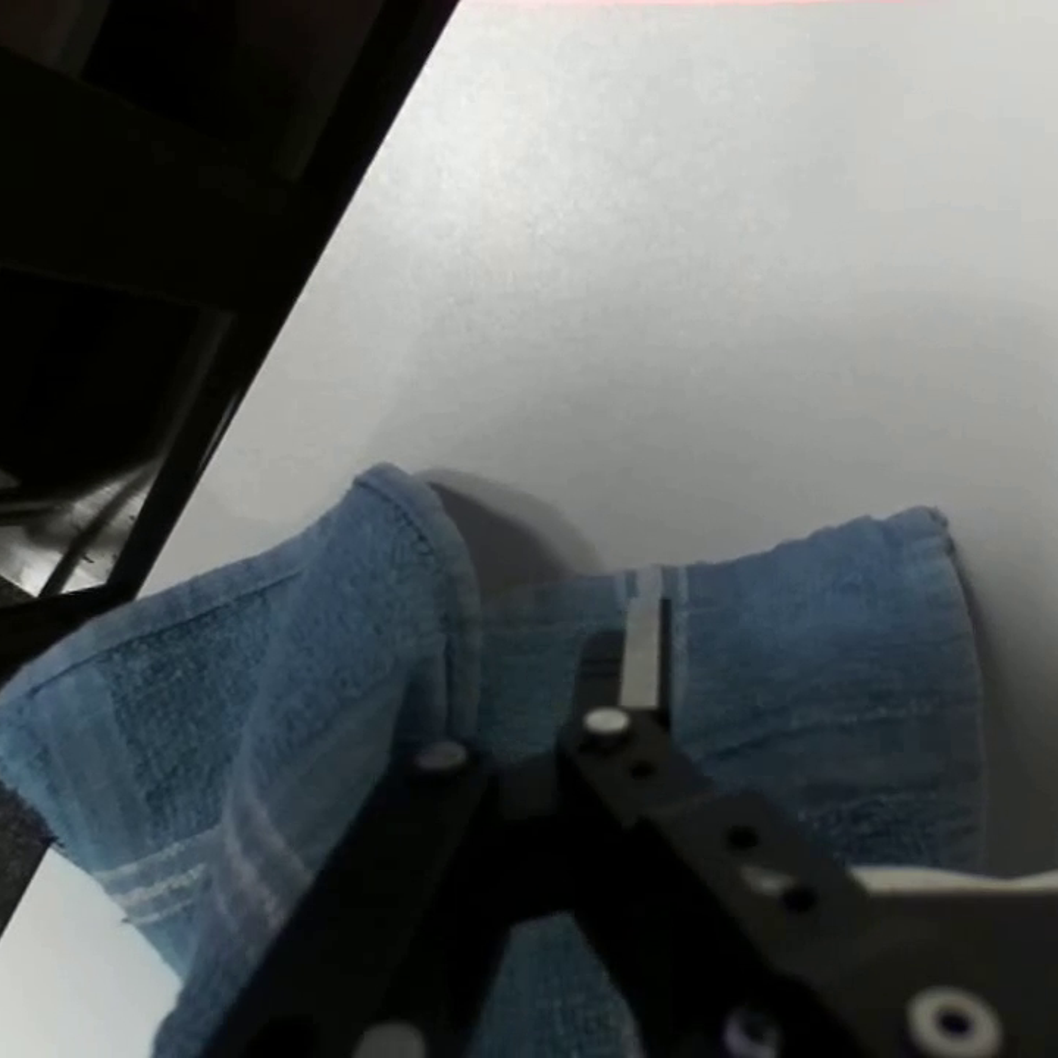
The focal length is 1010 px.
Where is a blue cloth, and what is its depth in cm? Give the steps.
Position in the image: (193, 732)
Endpoints: (45, 819), (963, 597)
Span in pixels = sqrt((963 - 45)^2 + (819 - 597)^2) = 944 px
Real span: about 18.9 cm
Depth = focal length * real span / span in pixels = 1010 * 18.9 / 944 = 20.2 cm
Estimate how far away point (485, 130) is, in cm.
20.9
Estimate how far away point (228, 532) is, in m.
0.226
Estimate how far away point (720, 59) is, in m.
0.201
